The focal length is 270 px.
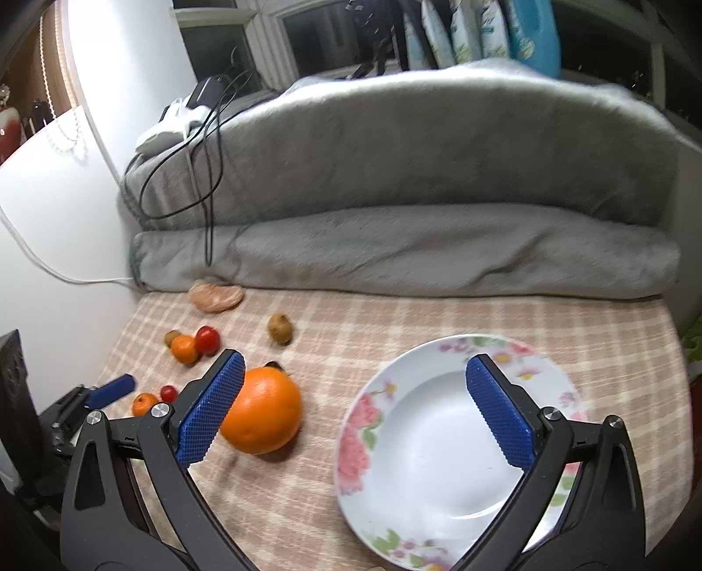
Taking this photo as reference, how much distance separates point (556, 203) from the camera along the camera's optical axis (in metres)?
0.210

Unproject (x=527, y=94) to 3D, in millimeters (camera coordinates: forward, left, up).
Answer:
(151, -146, 152)

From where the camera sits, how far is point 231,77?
664 mm

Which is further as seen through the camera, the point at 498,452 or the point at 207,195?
the point at 207,195

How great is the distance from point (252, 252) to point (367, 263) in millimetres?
140

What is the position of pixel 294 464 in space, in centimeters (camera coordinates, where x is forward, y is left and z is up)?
(17.9, 4.8, -15.3)

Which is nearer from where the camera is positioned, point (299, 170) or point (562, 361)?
point (562, 361)

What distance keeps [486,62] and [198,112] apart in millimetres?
402

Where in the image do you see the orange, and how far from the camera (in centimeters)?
[263,416], 16.4 centimeters

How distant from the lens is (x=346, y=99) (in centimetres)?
20.2

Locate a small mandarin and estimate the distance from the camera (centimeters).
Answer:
(145, 402), 21.0 centimeters

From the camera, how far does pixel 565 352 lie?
0.600 ft

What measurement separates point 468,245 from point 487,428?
0.164 m

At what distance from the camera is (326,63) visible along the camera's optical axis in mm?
780

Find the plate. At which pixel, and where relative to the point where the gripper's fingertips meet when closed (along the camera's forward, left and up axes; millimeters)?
(438,443), offset (35, -62, -86)

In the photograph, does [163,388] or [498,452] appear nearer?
[498,452]

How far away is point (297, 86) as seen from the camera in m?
0.252

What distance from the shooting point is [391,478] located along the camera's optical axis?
14.9 cm

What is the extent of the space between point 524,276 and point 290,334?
0.242 meters

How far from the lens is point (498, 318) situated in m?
0.230
